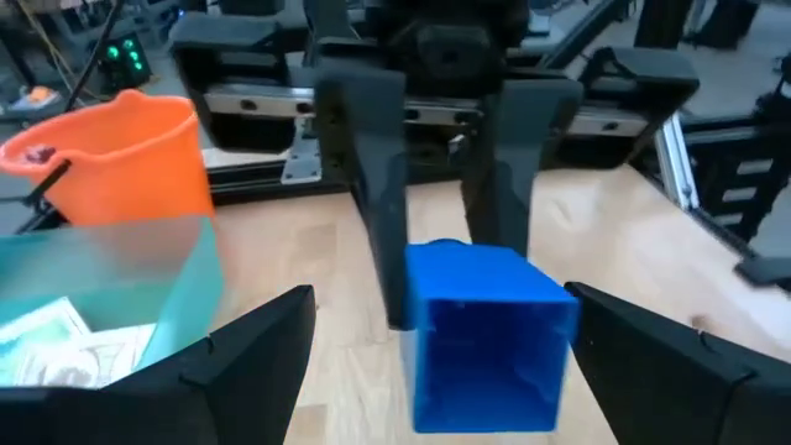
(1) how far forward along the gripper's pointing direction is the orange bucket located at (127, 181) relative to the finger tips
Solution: 22.8 centimeters from the fingertips.
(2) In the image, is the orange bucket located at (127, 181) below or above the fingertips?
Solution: In the image, the orange bucket located at (127, 181) is above the fingertips.
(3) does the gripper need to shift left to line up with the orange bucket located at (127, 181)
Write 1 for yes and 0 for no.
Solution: 1
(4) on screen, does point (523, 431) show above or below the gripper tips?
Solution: Point (523, 431) appears below the gripper tips in the 2D image.
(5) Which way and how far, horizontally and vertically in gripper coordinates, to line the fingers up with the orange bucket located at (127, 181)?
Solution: Move 23.8 centimeters to the left and 2.2 centimeters down.
